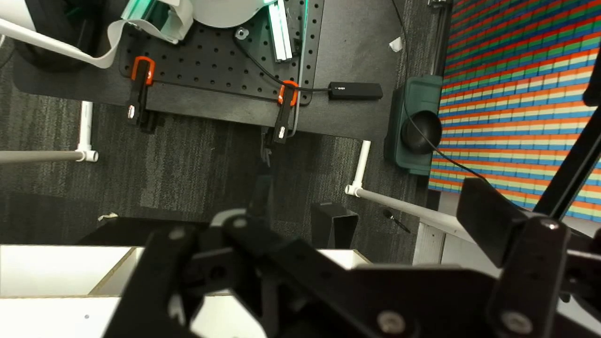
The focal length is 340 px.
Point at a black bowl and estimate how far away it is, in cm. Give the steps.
Location: (426, 120)
Endpoints: (421, 111), (421, 154)
Size in the image = 154 - 111 = 43 px
Actual size ≈ 19.8 cm
Distance from the camera = focal length · actual size / size in the image = 340 · 19.8 / 43 = 156.6 cm
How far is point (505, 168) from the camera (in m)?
1.224
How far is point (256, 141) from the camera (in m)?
1.497
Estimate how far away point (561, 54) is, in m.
1.049
